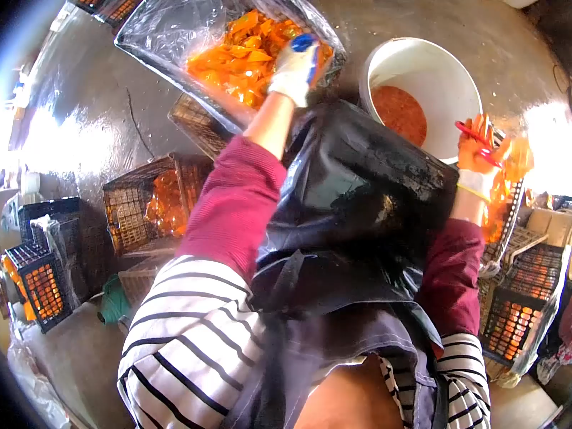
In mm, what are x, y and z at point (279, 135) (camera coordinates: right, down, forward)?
(-11, -118, 318)

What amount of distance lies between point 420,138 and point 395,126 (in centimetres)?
11.4

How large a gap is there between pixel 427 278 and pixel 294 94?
1.164 feet

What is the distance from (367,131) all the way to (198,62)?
1.437 feet

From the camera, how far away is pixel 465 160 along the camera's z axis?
0.913 feet

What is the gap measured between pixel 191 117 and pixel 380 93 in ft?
2.09

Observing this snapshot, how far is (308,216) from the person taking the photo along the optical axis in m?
0.38

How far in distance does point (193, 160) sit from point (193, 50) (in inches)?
13.17

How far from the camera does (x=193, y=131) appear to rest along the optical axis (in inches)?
22.06

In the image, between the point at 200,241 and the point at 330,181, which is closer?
the point at 200,241

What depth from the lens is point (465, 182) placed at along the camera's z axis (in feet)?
0.90

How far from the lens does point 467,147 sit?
0.918 ft

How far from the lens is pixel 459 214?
275mm

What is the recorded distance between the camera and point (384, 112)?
2.020ft

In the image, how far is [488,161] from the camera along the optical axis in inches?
9.36

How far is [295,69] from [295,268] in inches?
11.48

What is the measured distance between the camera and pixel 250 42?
417 mm

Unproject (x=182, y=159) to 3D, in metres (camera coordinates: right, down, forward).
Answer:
(-0.326, -0.166, 0.618)

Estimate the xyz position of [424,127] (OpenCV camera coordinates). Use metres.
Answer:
(0.481, -0.309, 0.620)

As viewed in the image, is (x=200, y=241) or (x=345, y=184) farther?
(x=345, y=184)
